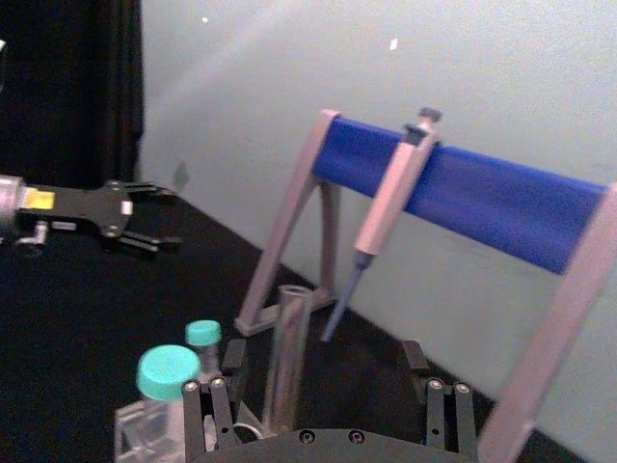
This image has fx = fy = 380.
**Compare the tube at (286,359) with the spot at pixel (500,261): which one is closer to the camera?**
tube at (286,359)

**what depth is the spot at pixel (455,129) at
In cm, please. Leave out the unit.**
42.9

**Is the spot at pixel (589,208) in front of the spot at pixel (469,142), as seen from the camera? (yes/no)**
yes

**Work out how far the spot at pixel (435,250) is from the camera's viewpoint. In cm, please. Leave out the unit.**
46.8

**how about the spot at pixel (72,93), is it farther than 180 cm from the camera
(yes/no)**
no

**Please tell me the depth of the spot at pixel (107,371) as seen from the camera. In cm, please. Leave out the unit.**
36.7

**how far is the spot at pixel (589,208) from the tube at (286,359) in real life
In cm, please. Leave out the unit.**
23.0

